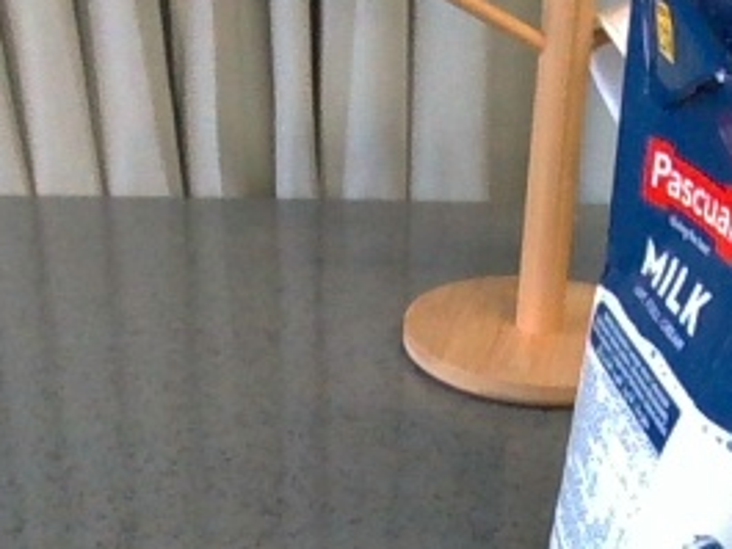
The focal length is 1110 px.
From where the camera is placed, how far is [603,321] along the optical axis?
0.981ft

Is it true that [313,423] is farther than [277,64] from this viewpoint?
No

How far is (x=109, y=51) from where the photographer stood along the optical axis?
2.322 ft

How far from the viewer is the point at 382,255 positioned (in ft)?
2.162

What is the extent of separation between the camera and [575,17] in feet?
1.526

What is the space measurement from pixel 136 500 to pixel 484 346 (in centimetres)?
18.0

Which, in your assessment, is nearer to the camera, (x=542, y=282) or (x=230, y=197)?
(x=542, y=282)

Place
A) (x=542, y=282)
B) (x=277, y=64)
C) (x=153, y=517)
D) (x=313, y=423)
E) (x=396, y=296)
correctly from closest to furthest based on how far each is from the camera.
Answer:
(x=153, y=517) < (x=313, y=423) < (x=542, y=282) < (x=396, y=296) < (x=277, y=64)

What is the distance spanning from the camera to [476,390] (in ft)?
1.576

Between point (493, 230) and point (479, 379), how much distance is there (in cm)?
24.0

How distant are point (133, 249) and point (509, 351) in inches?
10.33

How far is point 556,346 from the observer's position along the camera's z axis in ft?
1.656

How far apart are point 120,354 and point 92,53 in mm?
265

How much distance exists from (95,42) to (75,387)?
0.968 feet

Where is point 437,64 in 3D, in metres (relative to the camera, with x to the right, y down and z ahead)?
(0.044, -0.128, 0.713)

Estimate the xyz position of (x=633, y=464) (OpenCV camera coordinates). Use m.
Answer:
(0.066, 0.047, 0.268)

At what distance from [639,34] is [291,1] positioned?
18.14 inches

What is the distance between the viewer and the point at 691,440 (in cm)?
24.2

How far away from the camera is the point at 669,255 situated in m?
0.260

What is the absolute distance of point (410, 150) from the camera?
74.5 cm

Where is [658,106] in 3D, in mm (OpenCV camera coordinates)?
(65, -37, 255)

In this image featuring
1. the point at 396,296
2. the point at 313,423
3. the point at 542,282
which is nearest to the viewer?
the point at 313,423

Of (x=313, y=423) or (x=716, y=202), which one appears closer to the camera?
(x=716, y=202)
